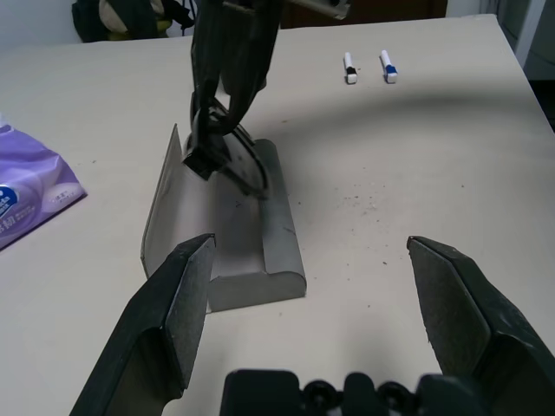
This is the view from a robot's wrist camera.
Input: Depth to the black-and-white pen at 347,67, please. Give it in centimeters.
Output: approximately 45.8 cm
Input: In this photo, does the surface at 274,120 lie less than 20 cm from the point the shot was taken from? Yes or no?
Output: no
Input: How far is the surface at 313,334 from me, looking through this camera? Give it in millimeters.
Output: approximately 178 mm
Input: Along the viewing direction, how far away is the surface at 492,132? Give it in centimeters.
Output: approximately 30.0 cm
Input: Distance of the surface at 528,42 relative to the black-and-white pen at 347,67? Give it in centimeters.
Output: approximately 112.6 cm
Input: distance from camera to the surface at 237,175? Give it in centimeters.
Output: approximately 17.8 cm
